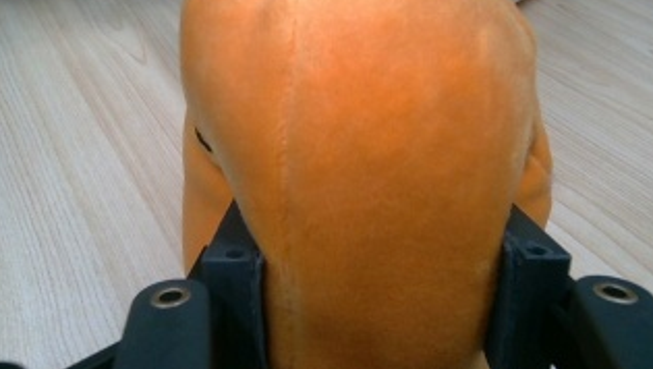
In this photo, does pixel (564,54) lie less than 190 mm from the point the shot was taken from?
No.
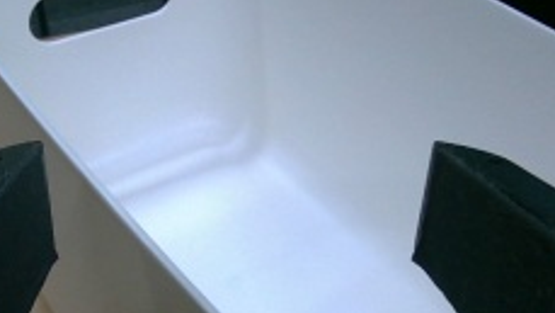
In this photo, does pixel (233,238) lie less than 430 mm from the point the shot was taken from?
Yes.
